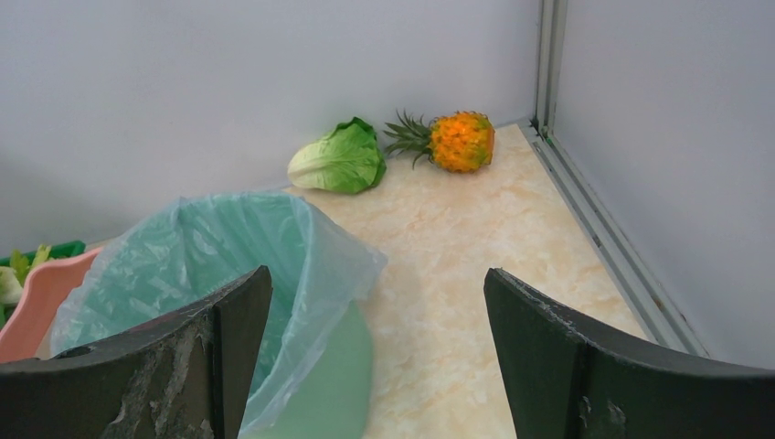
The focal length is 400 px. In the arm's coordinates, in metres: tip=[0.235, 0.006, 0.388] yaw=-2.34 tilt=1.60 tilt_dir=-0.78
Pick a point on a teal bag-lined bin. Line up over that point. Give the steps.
Teal bag-lined bin: at (217, 235)
Going straight down, the gripper lands: below the image
Offset right in the image ~ -0.216 m
Offset up in the image ~ 0.184 m
Image right, in the arm's axes = (cos(yaw), sin(yaw)) = (cos(-2.34), sin(-2.34)) = (-0.696, -0.718)
Image up, in the arm's axes = (-sin(yaw), cos(yaw)) = (0.718, -0.696)
Move = offset right * image right + offset up * image up = -0.216 * (-0.696, -0.718) + 0.184 * (0.718, -0.696) = (0.282, 0.027) m
Goal = tip + move = (0.235, 0.006) + (0.282, 0.027) = (0.517, 0.033) m
Length of the move = sqrt(0.282**2 + 0.027**2) = 0.283 m
Lined up before moving (within 0.02 m)? 0.283 >= 0.02, so no
